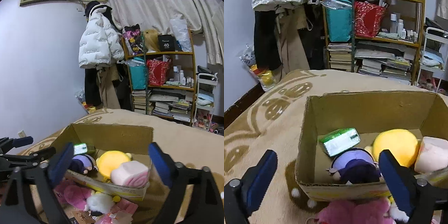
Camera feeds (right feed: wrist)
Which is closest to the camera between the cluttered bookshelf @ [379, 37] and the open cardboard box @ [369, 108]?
Pretty sure it's the open cardboard box.
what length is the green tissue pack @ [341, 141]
Maybe 5.8 centimetres.
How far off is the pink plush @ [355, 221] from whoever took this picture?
Somewhere near 16.5 centimetres.
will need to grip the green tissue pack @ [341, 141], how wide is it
Best guess: 3.5 centimetres.
